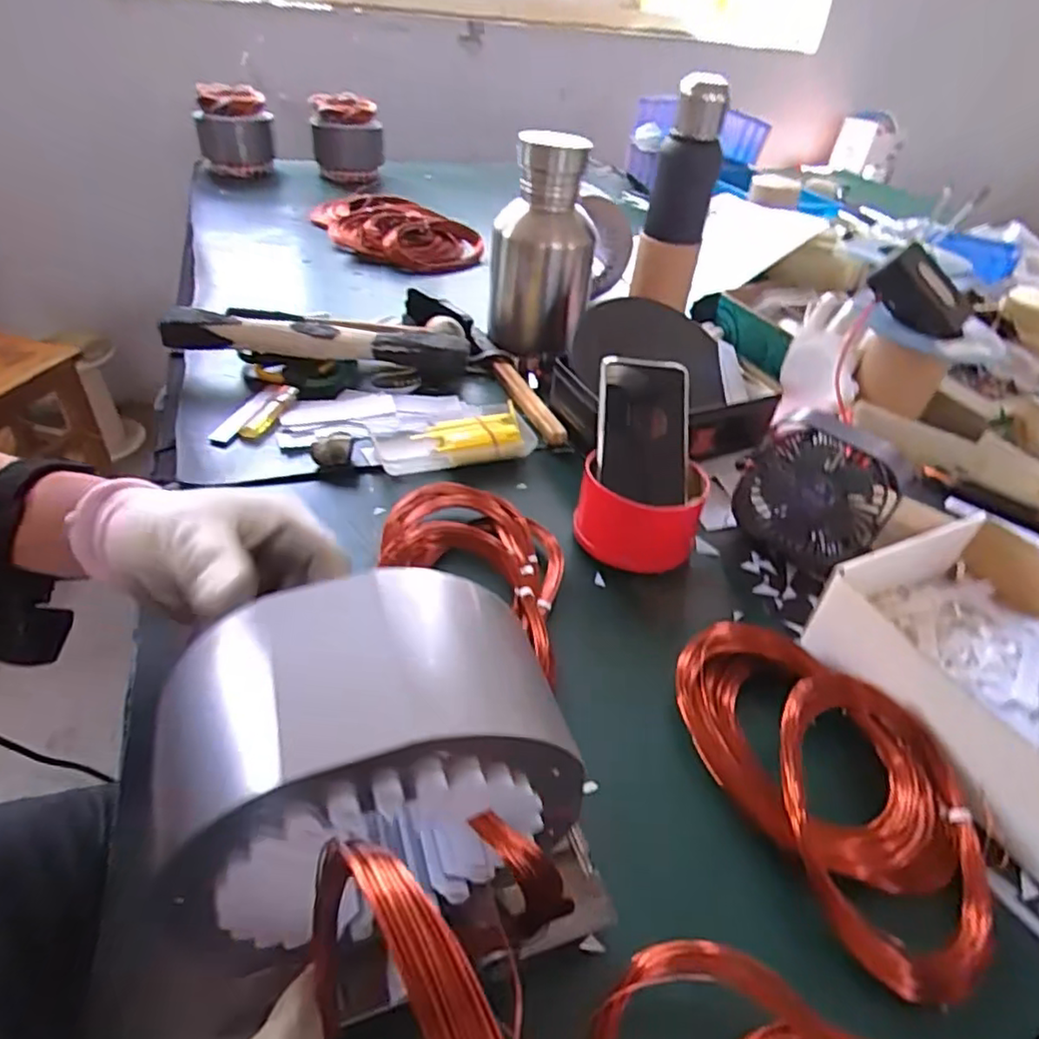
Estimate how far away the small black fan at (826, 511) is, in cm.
56.1
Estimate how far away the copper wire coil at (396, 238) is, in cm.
109.8
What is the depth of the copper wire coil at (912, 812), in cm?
39.6
